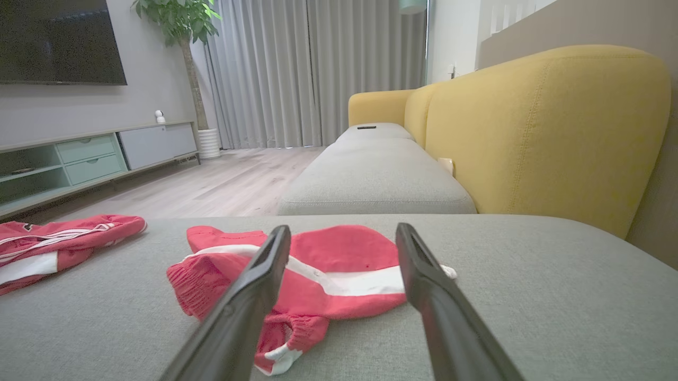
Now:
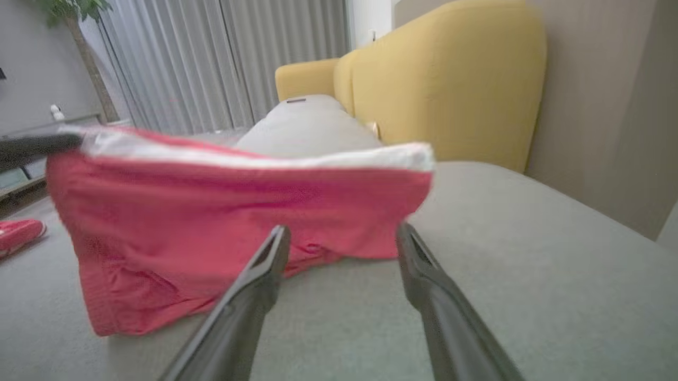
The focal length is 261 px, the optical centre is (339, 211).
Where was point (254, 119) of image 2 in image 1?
[322, 140]
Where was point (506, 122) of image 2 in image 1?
[613, 180]
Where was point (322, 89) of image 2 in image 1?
[392, 118]
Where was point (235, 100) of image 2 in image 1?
[308, 121]
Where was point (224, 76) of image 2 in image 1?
[302, 99]
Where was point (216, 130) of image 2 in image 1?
[287, 146]
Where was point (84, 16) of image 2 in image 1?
[195, 39]
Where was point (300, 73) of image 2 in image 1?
[372, 101]
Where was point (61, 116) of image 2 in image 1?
[163, 120]
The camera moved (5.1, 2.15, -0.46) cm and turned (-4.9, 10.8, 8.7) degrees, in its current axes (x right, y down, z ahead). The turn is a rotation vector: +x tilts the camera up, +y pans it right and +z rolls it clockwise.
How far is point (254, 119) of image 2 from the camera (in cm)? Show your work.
Match in image 1: (322, 140)
Lens distortion: small
Without the rotation = (322, 140) rotated by (4.9, -10.8, -8.7) degrees = (257, 120)
Disparity in x = 257 - 254 = 3 px, too small to triangulate
Estimated depth ≈ 371.8 cm
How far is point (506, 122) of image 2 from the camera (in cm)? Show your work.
Match in image 1: (613, 180)
Lens distortion: too large to triangulate
Estimated depth ≈ 62.5 cm
